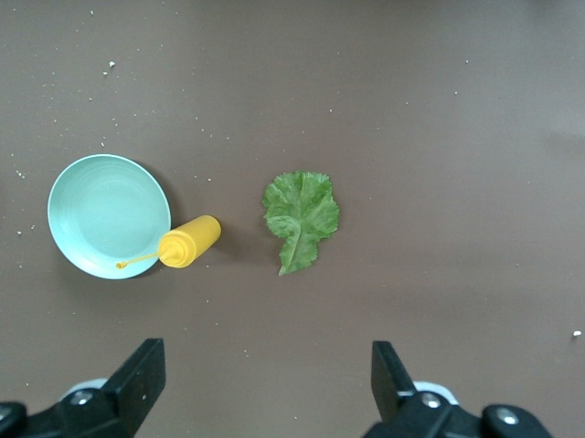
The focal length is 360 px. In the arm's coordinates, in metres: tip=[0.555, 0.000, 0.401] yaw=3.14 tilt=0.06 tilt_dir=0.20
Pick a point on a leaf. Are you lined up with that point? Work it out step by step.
Leaf: at (302, 214)
Where the gripper would land: (300, 226)
Offset right in the image ≈ 0.003 m
Offset up in the image ≈ 0.018 m
Image right, in the arm's axes = (cos(yaw), sin(yaw)) = (cos(3.14), sin(3.14)) = (-1.000, 0.002)
Image up, in the arm's axes = (-sin(yaw), cos(yaw)) = (-0.002, -1.000)
Move = offset right * image right + offset up * image up = 0.003 * (-1.000, 0.002) + 0.018 * (-0.002, -1.000) = (-0.003, -0.018) m
Goal = tip + move = (0.555, 0.000) + (-0.003, -0.018) = (0.552, -0.018) m
Distance to move = sqrt((-0.003)^2 + (-0.018)^2) = 0.018 m
Lined up (within 0.02 m)? 0.018 < 0.02, so yes
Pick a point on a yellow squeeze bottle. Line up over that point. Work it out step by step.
Yellow squeeze bottle: at (186, 242)
Where the gripper would land: (300, 226)
Offset right in the image ≈ -0.133 m
Offset up in the image ≈ 0.002 m
Image right, in the arm's axes = (cos(yaw), sin(yaw)) = (cos(3.14), sin(3.14)) = (-1.000, 0.002)
Image up, in the arm's axes = (-sin(yaw), cos(yaw)) = (-0.002, -1.000)
Move = offset right * image right + offset up * image up = -0.133 * (-1.000, 0.002) + 0.002 * (-0.002, -1.000) = (0.133, -0.002) m
Goal = tip + move = (0.555, 0.000) + (0.133, -0.002) = (0.688, -0.002) m
Distance to move = sqrt(0.133^2 + (-0.002)^2) = 0.133 m
Lined up already (within 0.02 m)? 0.133 >= 0.02, so no
